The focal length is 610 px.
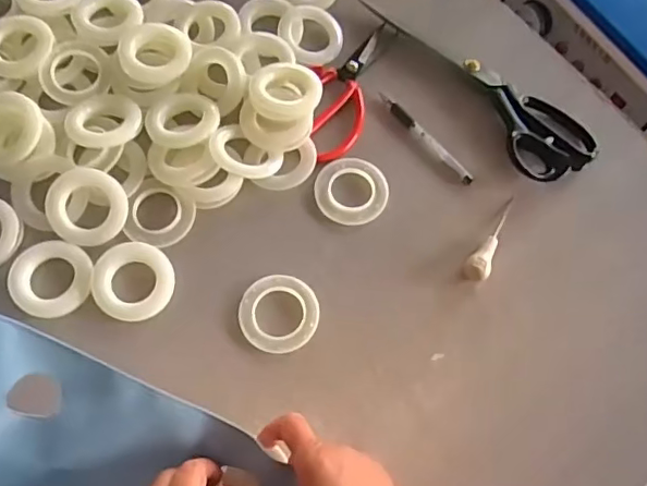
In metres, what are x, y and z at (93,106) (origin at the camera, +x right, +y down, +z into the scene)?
(-0.226, -0.134, 0.596)

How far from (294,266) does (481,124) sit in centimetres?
24.2

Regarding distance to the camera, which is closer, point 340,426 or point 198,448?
point 198,448

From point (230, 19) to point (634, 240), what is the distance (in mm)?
458

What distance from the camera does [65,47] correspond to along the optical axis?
2.041ft

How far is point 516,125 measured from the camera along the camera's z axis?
598 mm

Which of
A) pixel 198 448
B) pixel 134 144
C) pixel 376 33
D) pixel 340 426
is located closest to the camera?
pixel 198 448

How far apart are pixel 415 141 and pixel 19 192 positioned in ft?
1.262

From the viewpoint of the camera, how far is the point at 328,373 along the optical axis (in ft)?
1.746

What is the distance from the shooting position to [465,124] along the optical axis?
62.2 cm

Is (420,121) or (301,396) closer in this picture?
(301,396)

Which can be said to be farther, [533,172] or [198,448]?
[533,172]

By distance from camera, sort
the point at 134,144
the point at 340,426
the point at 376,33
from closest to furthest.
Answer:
the point at 340,426 < the point at 134,144 < the point at 376,33

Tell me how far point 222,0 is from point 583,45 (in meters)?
0.589

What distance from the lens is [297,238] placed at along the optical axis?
57.6 cm

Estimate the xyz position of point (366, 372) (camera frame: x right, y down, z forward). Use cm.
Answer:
(3.8, 11.3, 53.3)

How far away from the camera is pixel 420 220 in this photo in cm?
58.6

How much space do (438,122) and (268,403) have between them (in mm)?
326

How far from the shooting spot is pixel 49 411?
1.481 feet

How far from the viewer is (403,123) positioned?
0.621 meters

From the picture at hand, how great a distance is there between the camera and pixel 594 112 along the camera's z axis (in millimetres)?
630

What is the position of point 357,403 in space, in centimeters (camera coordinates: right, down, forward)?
(2.9, 13.8, 52.1)

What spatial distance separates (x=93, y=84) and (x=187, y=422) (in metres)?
0.353
